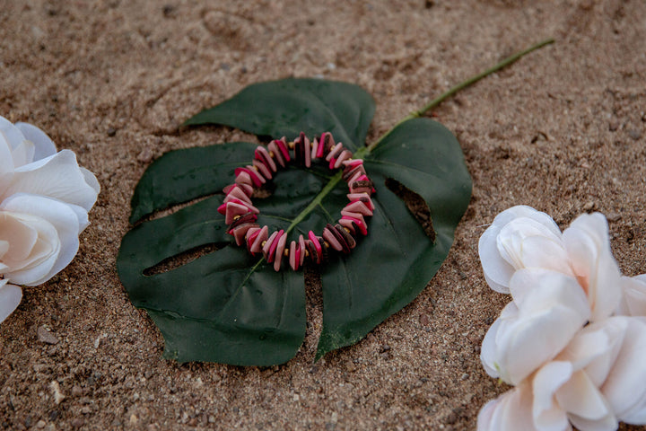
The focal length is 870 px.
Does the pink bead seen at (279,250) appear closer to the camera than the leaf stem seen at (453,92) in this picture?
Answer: yes
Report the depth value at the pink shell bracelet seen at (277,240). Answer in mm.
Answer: 463 mm
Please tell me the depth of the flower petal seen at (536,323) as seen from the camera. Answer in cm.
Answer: 37.5 cm
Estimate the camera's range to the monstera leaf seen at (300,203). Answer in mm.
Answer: 493 mm
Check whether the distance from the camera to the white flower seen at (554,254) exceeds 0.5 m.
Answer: no
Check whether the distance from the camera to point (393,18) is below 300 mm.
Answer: no
